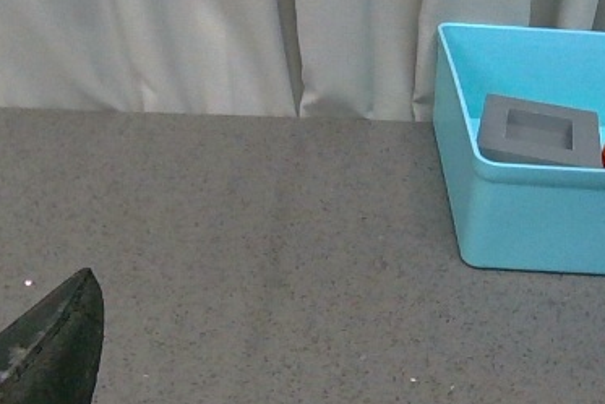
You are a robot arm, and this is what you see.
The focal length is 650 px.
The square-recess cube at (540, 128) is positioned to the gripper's right.
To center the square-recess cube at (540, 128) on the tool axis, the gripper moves 17.7 cm to the right and 16.3 cm down.
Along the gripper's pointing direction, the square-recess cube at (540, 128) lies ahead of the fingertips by 37.7 cm.
